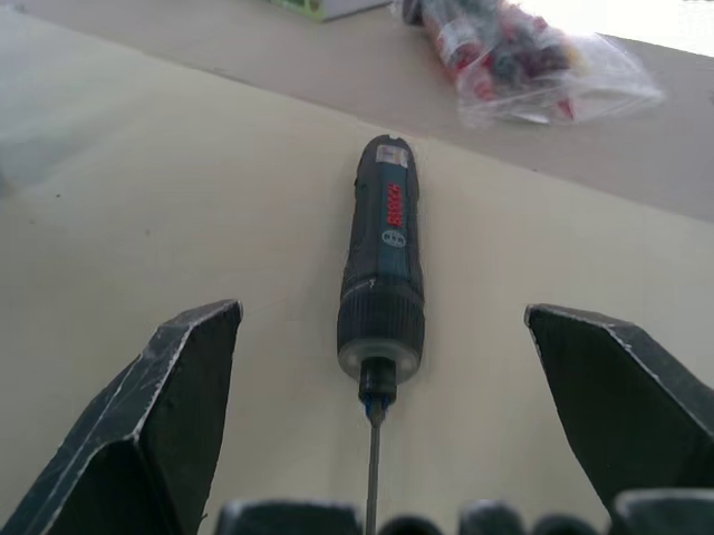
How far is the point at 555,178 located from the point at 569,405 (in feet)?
0.80

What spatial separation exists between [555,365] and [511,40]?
0.37 meters

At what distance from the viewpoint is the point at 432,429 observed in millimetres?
164

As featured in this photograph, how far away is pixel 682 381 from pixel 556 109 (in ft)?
1.15

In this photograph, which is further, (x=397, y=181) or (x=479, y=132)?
(x=479, y=132)

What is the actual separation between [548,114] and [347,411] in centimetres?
30.3

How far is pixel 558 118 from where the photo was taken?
35.0 cm

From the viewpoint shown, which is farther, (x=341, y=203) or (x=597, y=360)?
(x=341, y=203)

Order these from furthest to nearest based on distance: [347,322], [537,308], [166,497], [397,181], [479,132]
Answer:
[479,132], [397,181], [347,322], [537,308], [166,497]

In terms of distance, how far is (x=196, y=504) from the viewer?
0.224 feet

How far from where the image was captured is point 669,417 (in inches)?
2.39

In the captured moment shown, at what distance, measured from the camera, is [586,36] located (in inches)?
14.31

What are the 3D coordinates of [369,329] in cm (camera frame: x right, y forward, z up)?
(0.4, 16.7, -2.4)

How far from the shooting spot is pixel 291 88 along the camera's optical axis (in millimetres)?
371

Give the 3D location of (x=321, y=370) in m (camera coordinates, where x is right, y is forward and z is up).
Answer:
(-0.016, 0.182, -0.044)

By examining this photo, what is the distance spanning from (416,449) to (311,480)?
1.53 inches

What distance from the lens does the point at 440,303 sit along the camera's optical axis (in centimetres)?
20.9

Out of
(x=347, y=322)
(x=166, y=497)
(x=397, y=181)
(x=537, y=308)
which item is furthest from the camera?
(x=397, y=181)

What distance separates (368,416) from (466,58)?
13.26 inches

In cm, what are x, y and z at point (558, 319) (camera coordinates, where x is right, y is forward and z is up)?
(4.0, 8.9, -1.1)

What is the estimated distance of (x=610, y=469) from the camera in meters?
0.07

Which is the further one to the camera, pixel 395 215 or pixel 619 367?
pixel 395 215

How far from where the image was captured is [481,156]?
12.07 inches
